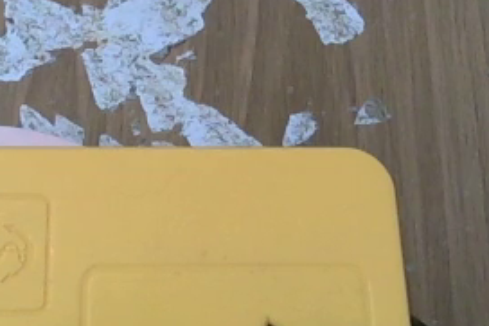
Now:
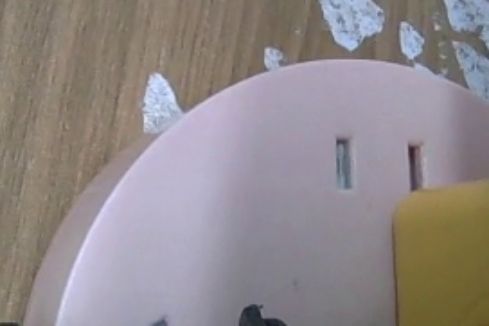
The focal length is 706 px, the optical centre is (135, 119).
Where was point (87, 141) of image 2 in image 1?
out of view
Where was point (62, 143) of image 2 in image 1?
out of view
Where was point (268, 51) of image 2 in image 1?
out of view
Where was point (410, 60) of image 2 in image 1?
hidden
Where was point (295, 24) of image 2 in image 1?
hidden
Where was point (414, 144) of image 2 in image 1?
out of view
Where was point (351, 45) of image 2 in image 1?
hidden
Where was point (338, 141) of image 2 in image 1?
out of view
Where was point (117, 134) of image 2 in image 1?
out of view
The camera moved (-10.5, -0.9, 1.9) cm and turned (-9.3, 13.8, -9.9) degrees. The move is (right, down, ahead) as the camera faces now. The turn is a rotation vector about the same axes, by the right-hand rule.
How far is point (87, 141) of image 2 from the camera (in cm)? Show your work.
Match in image 1: out of view, so can't triangulate
Depth by eye ≈ 12.7 cm
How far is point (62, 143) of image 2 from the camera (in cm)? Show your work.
Match in image 1: out of view, so can't triangulate
Depth by eye ≈ 12.6 cm
